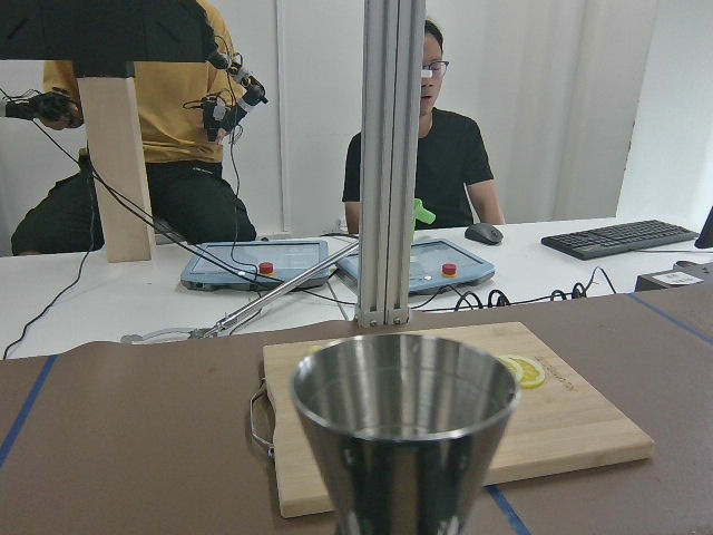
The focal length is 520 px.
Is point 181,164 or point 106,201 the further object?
point 181,164

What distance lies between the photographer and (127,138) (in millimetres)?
1092

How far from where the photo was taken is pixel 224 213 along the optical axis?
56.42 inches

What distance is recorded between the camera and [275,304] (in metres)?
0.985

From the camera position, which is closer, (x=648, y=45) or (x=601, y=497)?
(x=601, y=497)

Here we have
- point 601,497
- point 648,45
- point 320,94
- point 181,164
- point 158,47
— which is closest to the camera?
point 601,497

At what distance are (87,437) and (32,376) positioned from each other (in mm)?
144

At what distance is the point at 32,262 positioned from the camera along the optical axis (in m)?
1.165

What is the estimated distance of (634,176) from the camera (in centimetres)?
225.8

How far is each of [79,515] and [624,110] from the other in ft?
7.943

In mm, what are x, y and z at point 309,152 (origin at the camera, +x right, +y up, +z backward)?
(-232, 572, -2505)

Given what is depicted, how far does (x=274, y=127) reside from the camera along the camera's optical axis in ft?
7.936

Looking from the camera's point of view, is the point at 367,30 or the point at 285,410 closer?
the point at 285,410

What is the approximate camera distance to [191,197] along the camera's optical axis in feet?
4.824

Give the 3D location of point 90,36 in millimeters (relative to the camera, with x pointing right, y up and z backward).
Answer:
(-518, 456, -1003)

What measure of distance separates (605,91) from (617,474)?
88.79 inches

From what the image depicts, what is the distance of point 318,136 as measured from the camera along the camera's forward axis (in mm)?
2491

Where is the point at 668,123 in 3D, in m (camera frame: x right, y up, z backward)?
(1.329, 0.628, -2.200)

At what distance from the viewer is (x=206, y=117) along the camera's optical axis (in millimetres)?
1251

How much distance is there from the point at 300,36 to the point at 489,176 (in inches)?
46.62

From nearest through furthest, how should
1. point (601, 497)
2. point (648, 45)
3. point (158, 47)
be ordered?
point (601, 497) → point (158, 47) → point (648, 45)

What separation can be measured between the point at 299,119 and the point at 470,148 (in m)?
1.046

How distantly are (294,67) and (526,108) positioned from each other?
1.240m
